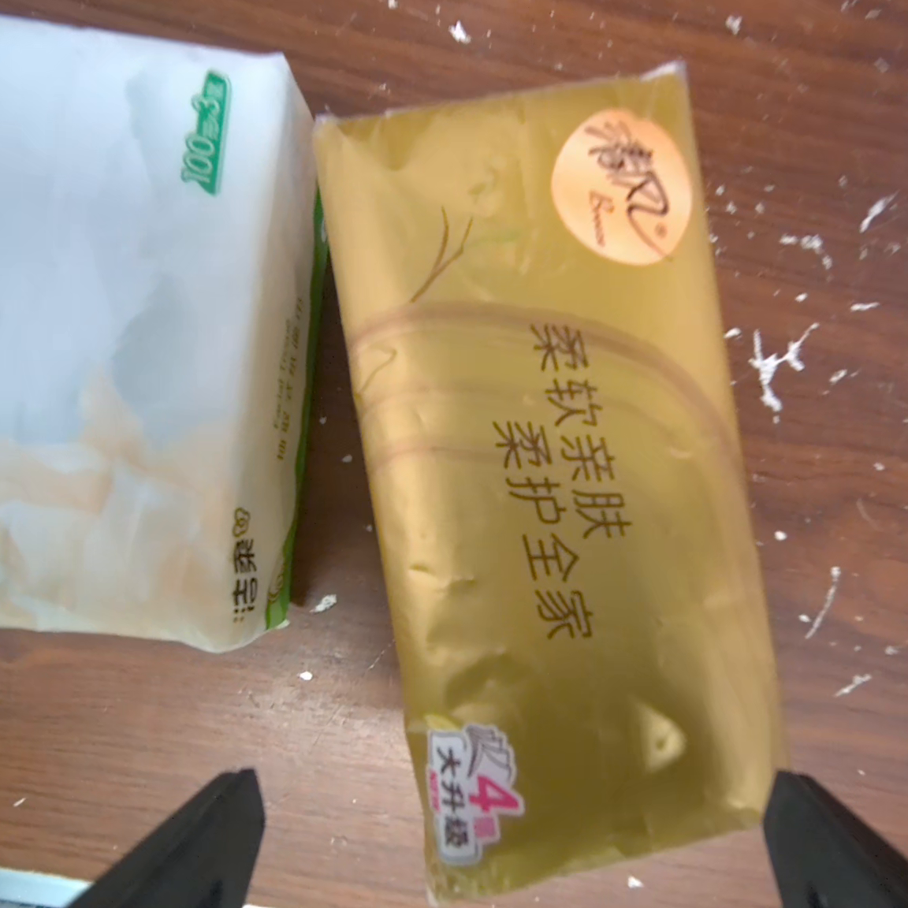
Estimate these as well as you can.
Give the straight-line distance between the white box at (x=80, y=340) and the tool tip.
12.2 centimeters
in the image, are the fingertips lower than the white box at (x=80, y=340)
yes
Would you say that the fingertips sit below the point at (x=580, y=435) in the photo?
yes
